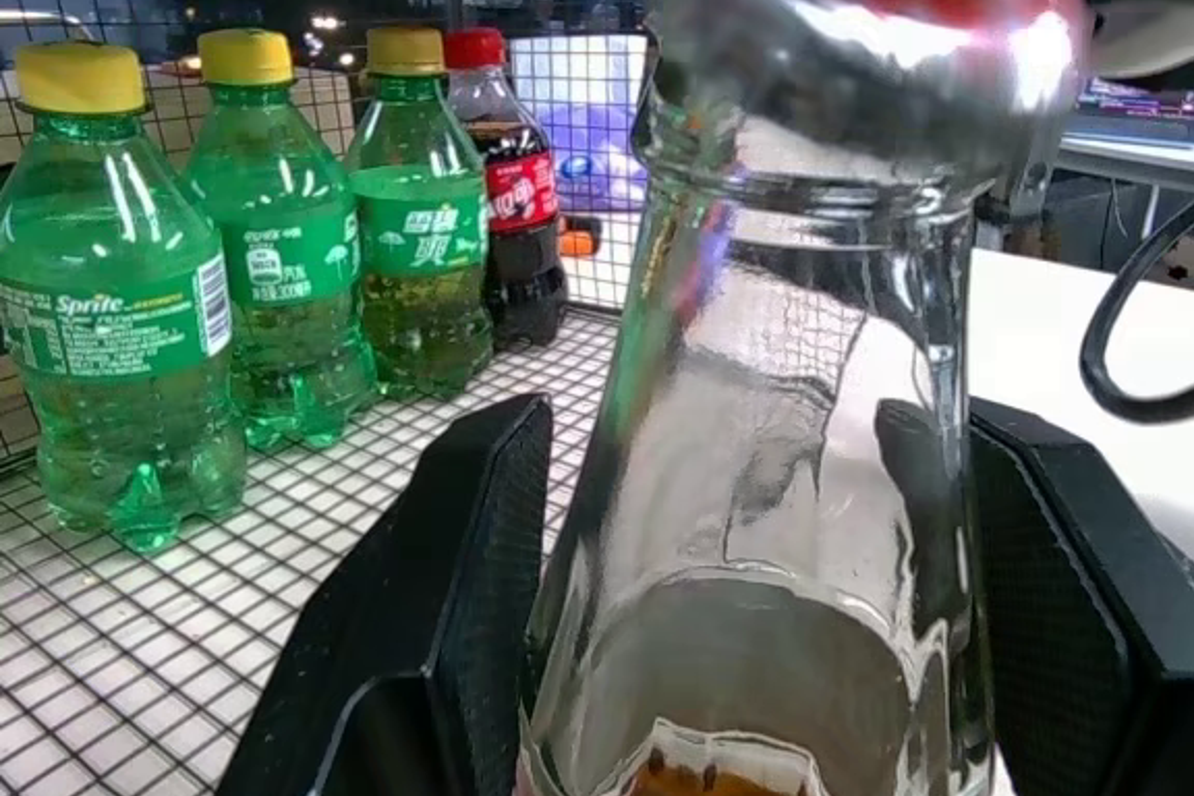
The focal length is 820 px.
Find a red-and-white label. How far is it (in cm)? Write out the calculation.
Location: (523, 193)
Edges: (516, 160), (525, 225)
Span in the image = √((525 - 516)² + (225 - 160)²) = 66 px
Physical span ≈ 3.2 cm
Distance from the camera = focal length · physical span / span in the image = 820 · 3.2 / 66 = 39.8 cm
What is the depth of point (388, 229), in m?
0.340
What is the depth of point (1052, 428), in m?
0.082
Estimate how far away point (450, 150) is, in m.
0.347
